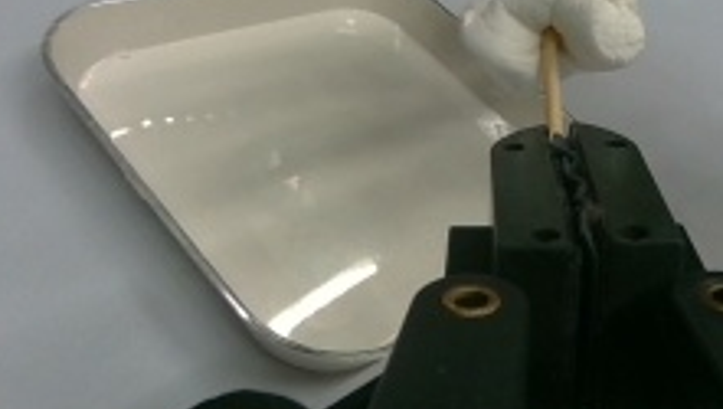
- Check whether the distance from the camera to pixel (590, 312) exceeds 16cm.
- no
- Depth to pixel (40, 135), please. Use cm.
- I'd estimate 22.2cm.
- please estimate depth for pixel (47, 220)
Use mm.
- That's 204mm.
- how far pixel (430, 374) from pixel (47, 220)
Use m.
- I'd say 0.166m.
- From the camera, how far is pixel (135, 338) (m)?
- Depth: 0.187m.
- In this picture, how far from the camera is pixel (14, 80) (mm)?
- About 235mm.
